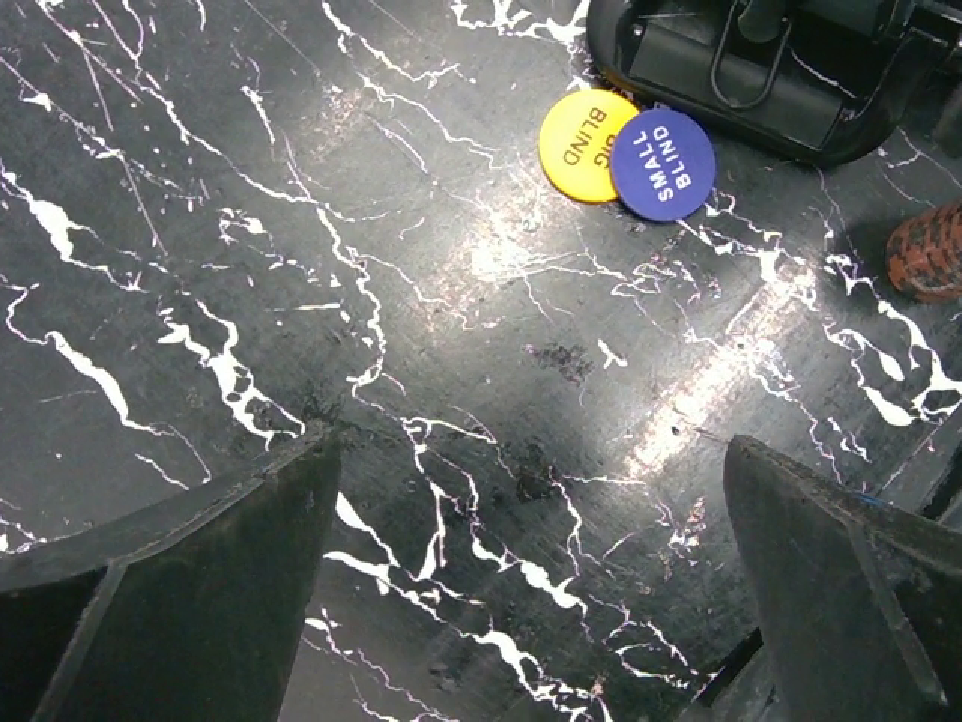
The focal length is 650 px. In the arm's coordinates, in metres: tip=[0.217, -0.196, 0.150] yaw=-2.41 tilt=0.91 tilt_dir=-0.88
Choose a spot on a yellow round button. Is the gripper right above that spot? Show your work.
Yellow round button: pixel (589, 116)
Going straight down, the gripper lands at: (517, 416)
Error right in the image ≈ 0.031 m
Error up in the image ≈ 0.130 m
Image right, in the arm's axes = (cos(yaw), sin(yaw)) = (cos(-2.41), sin(-2.41)) = (-0.744, -0.668)
Image up, in the arm's axes = (-sin(yaw), cos(yaw)) = (0.668, -0.744)
Move = error right · image right + error up · image up = 0.031 · (-0.744, -0.668) + 0.130 · (0.668, -0.744) = (0.064, -0.117) m
Goal = tip + move = (0.217, -0.196) + (0.064, -0.117) = (0.281, -0.313) m
Distance to move = √(0.064² + (-0.117)²) = 0.133 m
Lined up (within 0.02 m)? 0.133 ≥ 0.02, so no
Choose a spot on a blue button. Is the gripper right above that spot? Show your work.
Blue button: pixel (665, 154)
Going straight down, the gripper lands at: (517, 416)
Error right in the image ≈ 0.063 m
Error up in the image ≈ 0.113 m
Image right, in the arm's axes = (cos(yaw), sin(yaw)) = (cos(-2.41), sin(-2.41)) = (-0.744, -0.668)
Image up, in the arm's axes = (-sin(yaw), cos(yaw)) = (0.668, -0.744)
Move = error right · image right + error up · image up = 0.063 · (-0.744, -0.668) + 0.113 · (0.668, -0.744) = (0.029, -0.126) m
Goal = tip + move = (0.217, -0.196) + (0.029, -0.126) = (0.246, -0.322) m
Distance to move = √(0.029² + (-0.126)²) = 0.129 m
Lined up (within 0.02 m)? 0.129 ≥ 0.02, so no
